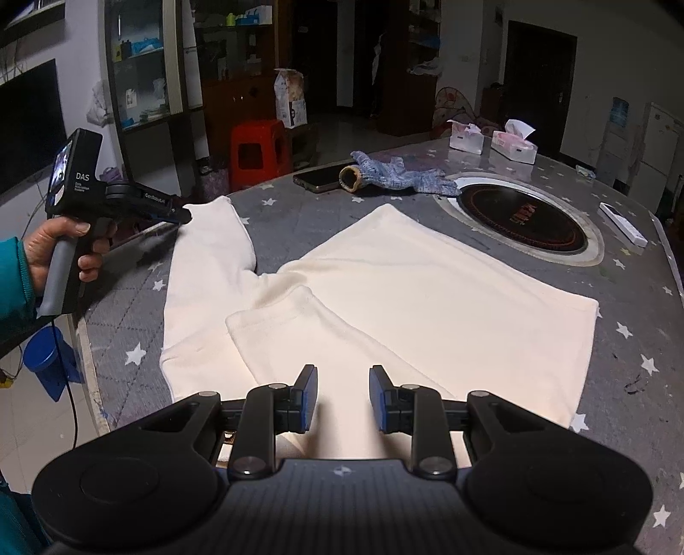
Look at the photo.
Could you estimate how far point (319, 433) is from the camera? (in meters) 0.176
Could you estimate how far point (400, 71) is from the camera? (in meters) 3.079
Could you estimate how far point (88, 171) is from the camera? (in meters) 0.215
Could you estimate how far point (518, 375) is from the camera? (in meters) 0.206
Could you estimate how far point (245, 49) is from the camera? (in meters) 1.765
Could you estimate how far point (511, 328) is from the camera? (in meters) 0.243
